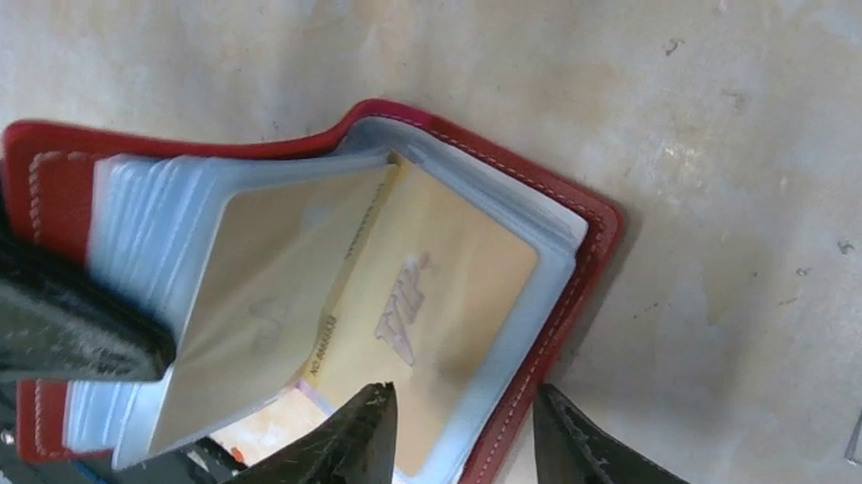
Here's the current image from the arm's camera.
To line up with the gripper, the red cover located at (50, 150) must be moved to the right in this image.
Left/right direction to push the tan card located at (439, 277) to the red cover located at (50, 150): left.
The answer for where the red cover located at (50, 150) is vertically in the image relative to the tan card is up.
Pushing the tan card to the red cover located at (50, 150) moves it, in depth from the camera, closer
